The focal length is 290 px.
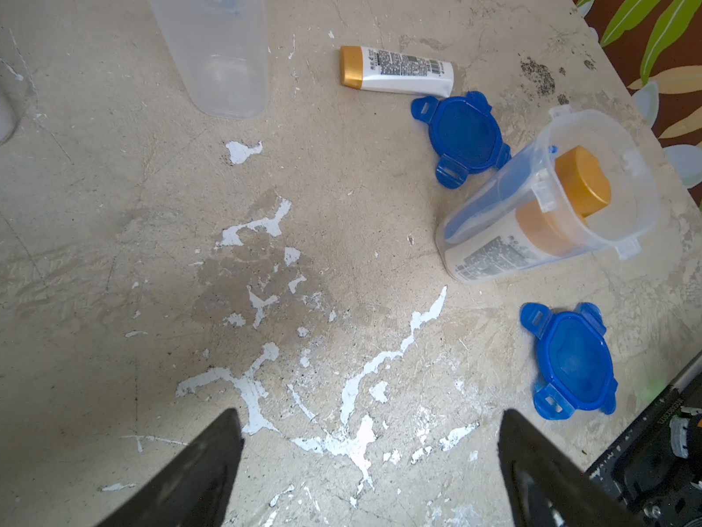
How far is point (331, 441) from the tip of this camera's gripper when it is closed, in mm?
154

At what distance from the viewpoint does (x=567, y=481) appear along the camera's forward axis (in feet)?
0.21

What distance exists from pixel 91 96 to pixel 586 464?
523mm

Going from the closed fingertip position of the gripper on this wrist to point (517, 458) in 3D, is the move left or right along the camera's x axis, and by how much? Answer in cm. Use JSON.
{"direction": "right", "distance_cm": 4.1}

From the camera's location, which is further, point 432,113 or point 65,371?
point 432,113

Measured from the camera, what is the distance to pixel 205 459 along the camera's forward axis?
0.255ft

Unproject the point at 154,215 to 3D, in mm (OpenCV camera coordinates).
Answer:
(-151, -35, 239)

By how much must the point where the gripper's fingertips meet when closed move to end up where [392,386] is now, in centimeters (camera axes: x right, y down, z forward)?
(2.8, 4.6, 14.9)

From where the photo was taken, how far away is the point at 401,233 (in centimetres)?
27.8

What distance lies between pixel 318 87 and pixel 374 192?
0.380ft

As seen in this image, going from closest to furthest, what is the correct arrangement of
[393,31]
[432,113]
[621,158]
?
[621,158] → [432,113] → [393,31]

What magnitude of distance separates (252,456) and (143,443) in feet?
0.23

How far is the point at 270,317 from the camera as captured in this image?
0.24 meters

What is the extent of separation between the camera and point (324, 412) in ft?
0.76

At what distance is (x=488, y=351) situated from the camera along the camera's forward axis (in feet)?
0.88

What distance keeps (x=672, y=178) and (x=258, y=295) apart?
559 millimetres

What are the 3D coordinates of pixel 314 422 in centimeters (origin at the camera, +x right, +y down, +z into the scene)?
(-2.7, 11.2, 22.8)

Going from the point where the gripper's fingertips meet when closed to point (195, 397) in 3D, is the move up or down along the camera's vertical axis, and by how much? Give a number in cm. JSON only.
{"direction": "down", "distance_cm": 3.8}

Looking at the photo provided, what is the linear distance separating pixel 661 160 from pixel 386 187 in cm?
42.1

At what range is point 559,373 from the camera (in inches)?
10.33

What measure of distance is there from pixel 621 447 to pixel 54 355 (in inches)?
18.78

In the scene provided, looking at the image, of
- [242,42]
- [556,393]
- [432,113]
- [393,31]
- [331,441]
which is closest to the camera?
[242,42]

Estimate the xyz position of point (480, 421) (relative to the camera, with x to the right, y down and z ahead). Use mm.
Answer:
(114, 129, 253)

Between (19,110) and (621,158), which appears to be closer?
(621,158)

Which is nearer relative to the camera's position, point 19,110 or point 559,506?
point 559,506

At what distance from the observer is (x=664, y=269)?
34.0 cm

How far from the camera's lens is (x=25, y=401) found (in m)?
0.20
